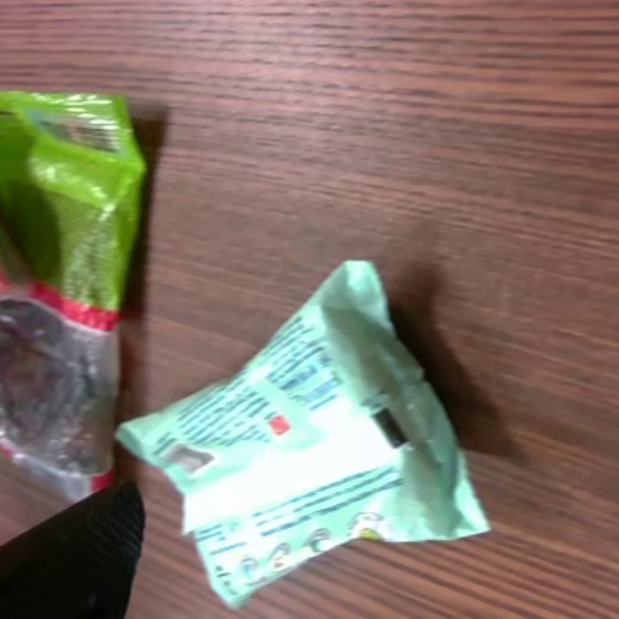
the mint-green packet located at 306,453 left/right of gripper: left
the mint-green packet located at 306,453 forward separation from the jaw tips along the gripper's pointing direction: 5.8 centimetres
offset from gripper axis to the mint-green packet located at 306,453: 2.2 centimetres left, then 3.4 centimetres down
